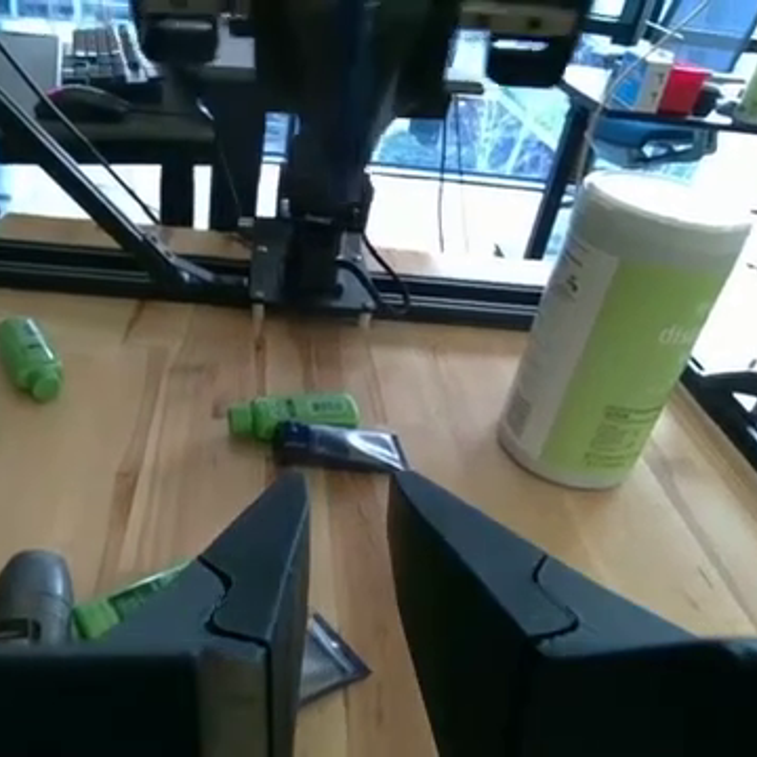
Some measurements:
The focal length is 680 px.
the green bottle @ x=30, y=358 z-depth ... 533 mm
grip width for the green bottle @ x=30, y=358 ... 39 mm
